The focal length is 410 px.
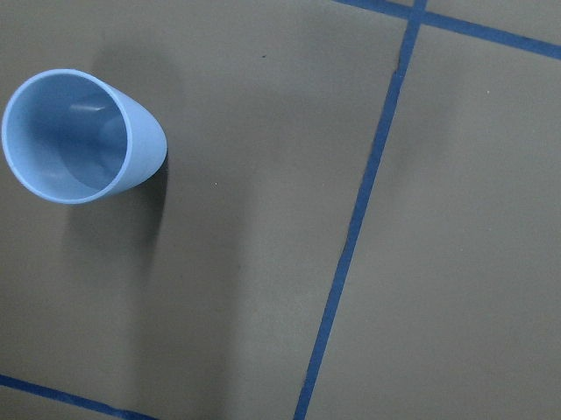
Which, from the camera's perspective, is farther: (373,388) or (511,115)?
(373,388)

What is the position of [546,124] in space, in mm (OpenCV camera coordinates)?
(213, -68, 325)

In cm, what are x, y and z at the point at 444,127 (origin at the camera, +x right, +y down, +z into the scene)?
(13.2, -6.6, 32.8)

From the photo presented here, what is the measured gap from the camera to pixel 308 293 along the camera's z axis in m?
0.348

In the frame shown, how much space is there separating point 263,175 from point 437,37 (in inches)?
6.97

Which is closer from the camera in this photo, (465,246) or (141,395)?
(465,246)

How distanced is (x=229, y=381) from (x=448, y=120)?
292mm

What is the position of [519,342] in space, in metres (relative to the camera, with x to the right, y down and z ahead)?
(0.204, 0.115, 0.346)

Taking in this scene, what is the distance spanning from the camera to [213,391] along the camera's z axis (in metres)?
0.362

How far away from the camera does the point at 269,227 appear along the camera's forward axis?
34.3 centimetres

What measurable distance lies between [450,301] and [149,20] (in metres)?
0.341

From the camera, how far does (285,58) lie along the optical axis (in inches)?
12.86

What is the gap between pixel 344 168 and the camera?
1.099ft

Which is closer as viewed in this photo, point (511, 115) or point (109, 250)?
point (511, 115)

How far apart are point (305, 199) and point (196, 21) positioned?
0.168m

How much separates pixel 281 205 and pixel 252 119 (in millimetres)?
75

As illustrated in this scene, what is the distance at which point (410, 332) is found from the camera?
349 mm

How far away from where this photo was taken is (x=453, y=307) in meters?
0.345

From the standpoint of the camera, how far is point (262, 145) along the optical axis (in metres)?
0.335

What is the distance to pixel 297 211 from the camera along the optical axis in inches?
13.40

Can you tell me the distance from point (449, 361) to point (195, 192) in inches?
10.31
